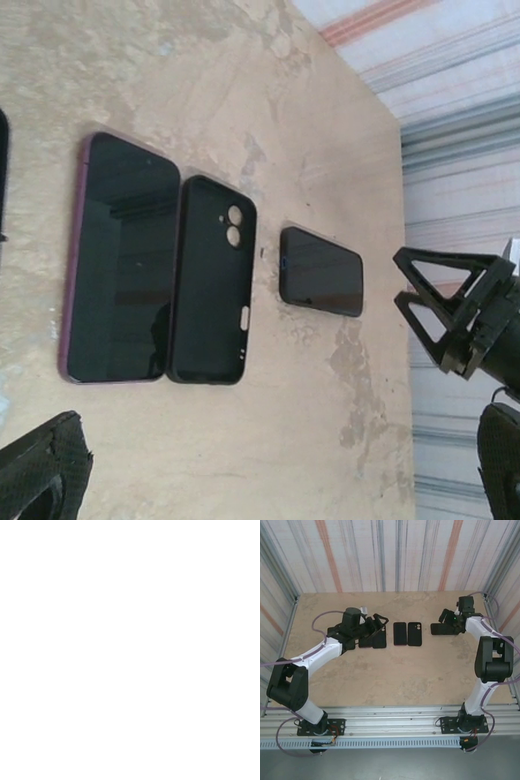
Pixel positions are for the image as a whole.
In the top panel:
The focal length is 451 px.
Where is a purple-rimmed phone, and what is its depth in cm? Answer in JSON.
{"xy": [119, 260], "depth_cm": 27.0}
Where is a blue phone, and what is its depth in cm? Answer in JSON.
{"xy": [322, 271], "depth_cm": 46.1}
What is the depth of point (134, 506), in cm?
26.9
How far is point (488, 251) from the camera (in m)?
0.689
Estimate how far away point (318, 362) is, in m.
0.456
